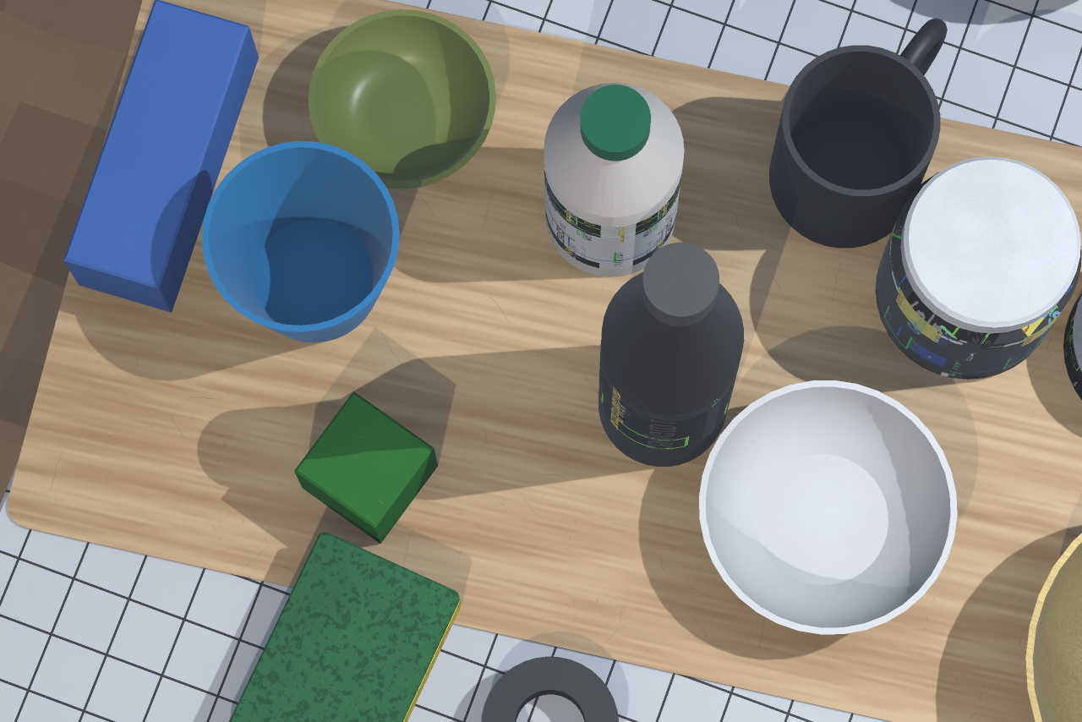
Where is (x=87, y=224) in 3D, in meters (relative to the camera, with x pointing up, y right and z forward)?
(0.062, -0.207, 1.360)

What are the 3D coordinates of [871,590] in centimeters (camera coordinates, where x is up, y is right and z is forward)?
(-10.4, 15.0, 135.6)

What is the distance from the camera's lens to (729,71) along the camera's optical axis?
1426 millimetres

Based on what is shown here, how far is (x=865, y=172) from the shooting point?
1.408m

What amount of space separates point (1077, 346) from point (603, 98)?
26.0cm

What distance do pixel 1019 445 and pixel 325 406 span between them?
1.059ft

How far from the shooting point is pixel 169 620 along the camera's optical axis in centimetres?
136.9

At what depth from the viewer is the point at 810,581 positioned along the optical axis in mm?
1365

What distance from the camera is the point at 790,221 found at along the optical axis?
4.592ft

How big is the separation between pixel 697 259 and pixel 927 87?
215 mm

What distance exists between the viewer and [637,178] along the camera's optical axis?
1.287 meters

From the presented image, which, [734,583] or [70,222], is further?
[70,222]

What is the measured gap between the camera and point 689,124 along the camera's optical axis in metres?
1.418

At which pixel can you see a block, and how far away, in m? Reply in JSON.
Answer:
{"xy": [162, 155], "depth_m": 1.367}

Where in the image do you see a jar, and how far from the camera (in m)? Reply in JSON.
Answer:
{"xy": [978, 267], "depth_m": 1.302}

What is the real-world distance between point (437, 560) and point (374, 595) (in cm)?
4.2

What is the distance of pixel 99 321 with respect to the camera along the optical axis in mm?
1399

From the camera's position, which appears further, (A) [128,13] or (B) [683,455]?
(A) [128,13]
